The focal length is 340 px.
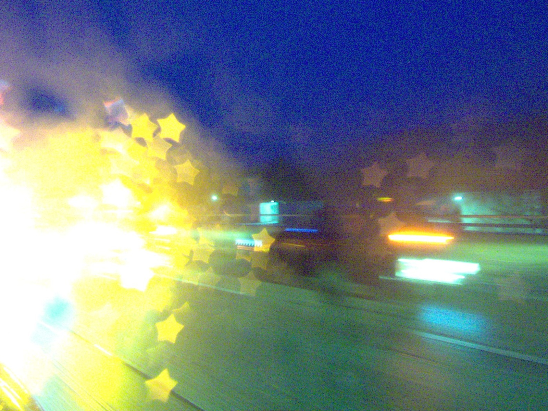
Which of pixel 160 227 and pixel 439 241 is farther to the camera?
pixel 160 227

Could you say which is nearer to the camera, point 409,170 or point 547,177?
point 547,177

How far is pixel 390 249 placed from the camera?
503 centimetres

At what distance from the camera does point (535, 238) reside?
5.92 m

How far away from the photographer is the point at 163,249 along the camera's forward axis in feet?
21.4

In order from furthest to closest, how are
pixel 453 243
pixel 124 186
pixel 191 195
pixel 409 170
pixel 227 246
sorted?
1. pixel 191 195
2. pixel 409 170
3. pixel 124 186
4. pixel 227 246
5. pixel 453 243

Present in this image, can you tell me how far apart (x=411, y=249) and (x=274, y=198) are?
184ft

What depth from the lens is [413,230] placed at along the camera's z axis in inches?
190

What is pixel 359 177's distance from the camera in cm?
4392

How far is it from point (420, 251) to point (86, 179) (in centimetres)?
2784

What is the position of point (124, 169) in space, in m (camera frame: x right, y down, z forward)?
(-12.87, -3.05, 29.42)

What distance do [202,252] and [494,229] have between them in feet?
27.7

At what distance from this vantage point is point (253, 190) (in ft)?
221

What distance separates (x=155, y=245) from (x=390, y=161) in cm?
3685

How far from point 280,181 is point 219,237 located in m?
49.8

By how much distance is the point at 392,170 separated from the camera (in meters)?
38.3

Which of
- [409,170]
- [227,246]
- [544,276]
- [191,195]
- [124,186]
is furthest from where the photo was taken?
[191,195]

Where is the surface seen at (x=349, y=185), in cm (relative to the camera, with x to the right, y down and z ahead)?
(983, -252, 4468)

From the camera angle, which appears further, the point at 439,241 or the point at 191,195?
the point at 191,195

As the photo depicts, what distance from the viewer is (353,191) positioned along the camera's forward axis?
4461 cm

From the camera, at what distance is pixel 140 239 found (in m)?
6.10

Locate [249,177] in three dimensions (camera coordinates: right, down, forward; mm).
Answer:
(-4673, -5202, 65326)

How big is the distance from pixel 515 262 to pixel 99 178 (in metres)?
28.6
